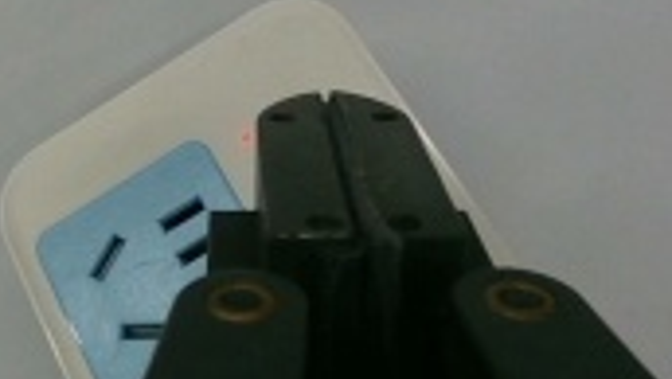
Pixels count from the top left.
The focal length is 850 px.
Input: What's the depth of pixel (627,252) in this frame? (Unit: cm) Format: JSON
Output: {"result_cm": 16}
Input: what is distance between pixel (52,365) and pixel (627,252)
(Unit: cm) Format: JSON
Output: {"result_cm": 11}
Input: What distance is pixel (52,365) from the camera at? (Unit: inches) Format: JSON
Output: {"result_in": 7}
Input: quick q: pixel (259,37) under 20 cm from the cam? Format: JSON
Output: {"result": true}
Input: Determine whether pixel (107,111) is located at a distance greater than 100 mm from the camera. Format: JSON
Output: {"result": true}
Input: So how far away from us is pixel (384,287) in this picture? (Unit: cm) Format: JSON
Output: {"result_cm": 8}
